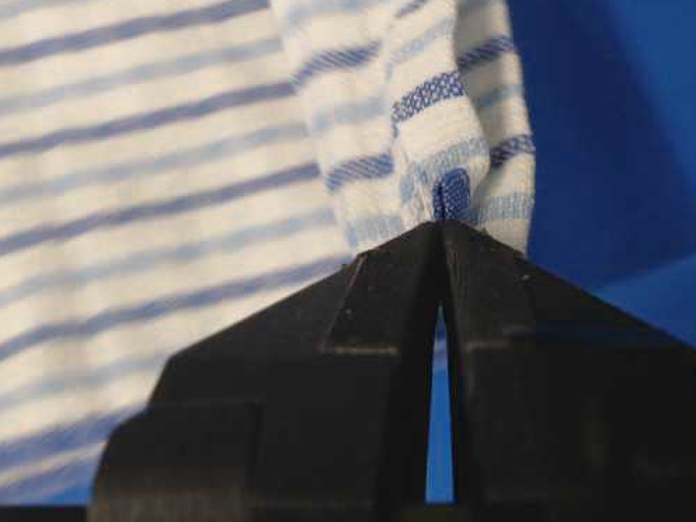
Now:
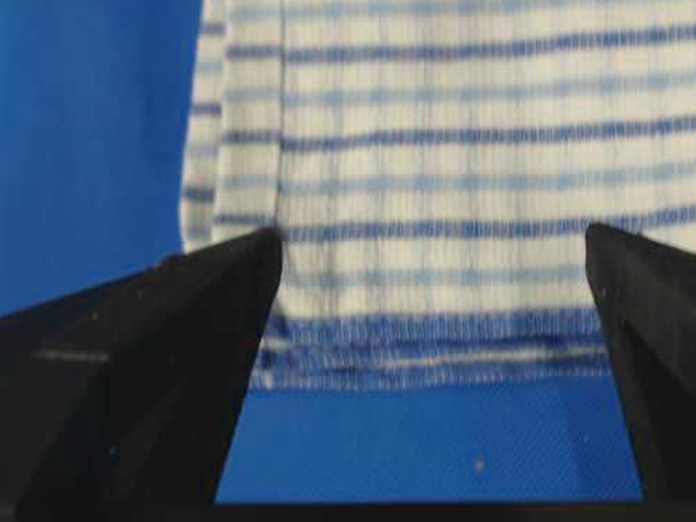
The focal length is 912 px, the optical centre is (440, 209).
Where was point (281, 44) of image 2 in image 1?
out of view
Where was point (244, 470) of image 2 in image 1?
out of view
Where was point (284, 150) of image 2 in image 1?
out of view
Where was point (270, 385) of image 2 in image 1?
out of view
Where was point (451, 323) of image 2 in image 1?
out of view
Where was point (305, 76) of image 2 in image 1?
out of view
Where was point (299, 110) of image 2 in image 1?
out of view
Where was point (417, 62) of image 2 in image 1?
out of view
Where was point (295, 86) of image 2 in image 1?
out of view
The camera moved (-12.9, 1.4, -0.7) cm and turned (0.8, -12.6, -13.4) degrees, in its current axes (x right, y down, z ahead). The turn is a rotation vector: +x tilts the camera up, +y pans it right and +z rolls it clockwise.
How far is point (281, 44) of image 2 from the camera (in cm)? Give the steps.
Match in image 1: out of view, so can't triangulate
Estimated depth ≈ 25.5 cm
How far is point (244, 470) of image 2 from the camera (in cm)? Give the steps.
Match in image 1: out of view, so can't triangulate
Estimated depth ≈ 23.0 cm
